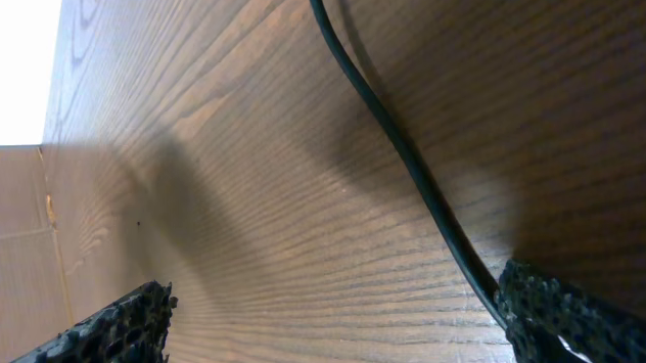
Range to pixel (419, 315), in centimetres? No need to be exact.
Pixel (419, 315) sits about 12 centimetres away.
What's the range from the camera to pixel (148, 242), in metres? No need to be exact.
It's about 0.32 metres away.
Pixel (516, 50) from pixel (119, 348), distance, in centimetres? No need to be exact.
Straight line: 12 centimetres.
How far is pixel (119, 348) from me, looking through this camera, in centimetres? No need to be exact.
Pixel (119, 348) sits about 7 centimetres away.
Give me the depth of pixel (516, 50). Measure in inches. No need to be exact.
Depth: 4 inches.
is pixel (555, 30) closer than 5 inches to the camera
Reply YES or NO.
YES
